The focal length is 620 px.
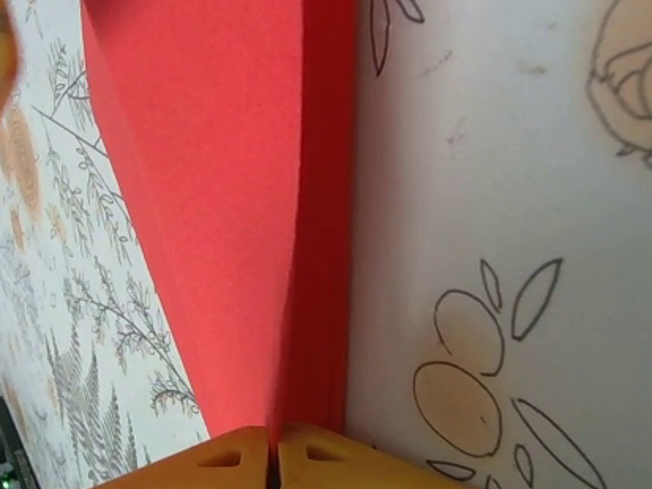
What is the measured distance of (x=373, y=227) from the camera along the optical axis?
3.03 inches

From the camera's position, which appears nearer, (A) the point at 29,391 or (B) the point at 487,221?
(B) the point at 487,221

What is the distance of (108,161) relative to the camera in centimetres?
15.2

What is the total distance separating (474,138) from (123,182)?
3.98 inches

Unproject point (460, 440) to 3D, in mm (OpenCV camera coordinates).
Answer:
(15, 23, 73)

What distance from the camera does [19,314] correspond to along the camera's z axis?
0.33m

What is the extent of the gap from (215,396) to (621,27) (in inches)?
3.85

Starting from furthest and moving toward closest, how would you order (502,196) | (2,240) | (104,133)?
1. (2,240)
2. (104,133)
3. (502,196)

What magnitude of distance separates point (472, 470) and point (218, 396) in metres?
0.06

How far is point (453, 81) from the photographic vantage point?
6.2 centimetres

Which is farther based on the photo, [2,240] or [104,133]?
[2,240]

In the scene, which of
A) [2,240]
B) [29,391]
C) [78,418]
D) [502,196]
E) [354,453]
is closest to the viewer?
[502,196]

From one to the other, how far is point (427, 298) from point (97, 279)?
13.7cm

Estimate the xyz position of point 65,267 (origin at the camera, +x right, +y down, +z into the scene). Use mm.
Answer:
(-92, 8, 212)

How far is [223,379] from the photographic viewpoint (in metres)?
0.12

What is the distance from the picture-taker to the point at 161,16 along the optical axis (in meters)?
0.10

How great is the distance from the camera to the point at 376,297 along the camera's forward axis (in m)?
0.08

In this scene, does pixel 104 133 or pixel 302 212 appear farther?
pixel 104 133

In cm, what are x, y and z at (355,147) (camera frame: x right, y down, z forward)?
(0.4, -1.2, 7.6)

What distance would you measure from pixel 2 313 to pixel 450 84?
0.39 metres

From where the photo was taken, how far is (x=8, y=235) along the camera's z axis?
0.985 feet

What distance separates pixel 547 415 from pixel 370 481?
2.3 centimetres

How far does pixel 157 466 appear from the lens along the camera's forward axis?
77 millimetres
